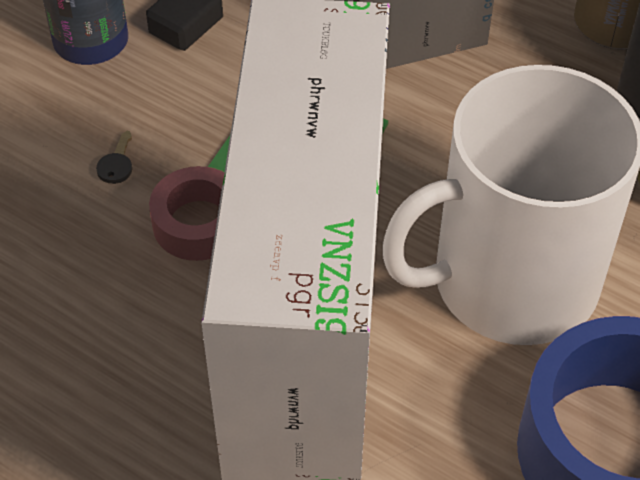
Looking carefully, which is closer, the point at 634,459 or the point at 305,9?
the point at 305,9

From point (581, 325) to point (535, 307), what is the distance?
0.098 ft

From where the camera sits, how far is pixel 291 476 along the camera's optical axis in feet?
1.748

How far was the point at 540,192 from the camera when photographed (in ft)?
2.307

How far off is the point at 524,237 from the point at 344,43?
0.138m

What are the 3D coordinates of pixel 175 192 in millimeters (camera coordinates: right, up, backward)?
(-79, 26, -713)

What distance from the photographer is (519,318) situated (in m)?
0.652

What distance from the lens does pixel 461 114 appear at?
2.011 ft

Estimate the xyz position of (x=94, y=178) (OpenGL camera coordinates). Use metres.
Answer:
(-0.128, 0.035, -0.738)

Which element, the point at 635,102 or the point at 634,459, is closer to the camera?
the point at 634,459

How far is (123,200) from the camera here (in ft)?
2.390

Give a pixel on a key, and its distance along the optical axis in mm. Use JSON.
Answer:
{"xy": [116, 163], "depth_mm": 740}

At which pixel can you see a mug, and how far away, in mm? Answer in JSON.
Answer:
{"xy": [515, 240], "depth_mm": 604}

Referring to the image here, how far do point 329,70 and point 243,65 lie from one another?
0.034m

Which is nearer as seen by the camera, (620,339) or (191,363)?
(620,339)

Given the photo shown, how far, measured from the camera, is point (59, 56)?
0.796 metres

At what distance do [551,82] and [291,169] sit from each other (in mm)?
203

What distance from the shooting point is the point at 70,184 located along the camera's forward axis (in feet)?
2.412

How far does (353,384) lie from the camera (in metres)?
0.471
